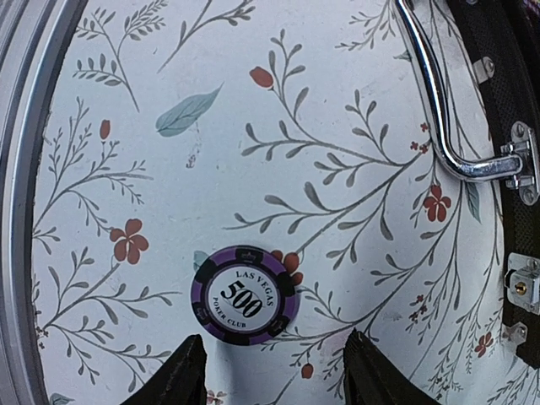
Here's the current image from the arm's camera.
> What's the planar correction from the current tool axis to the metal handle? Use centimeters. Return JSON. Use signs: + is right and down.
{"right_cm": 8.9, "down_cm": -6.0}
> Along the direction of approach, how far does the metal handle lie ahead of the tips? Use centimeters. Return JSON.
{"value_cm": 2.5}
